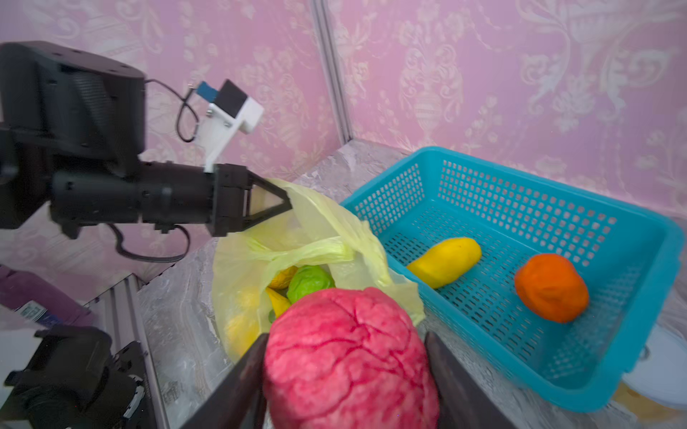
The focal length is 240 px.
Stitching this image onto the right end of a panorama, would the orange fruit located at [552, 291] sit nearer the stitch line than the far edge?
no
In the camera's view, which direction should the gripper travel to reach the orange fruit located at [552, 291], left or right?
right
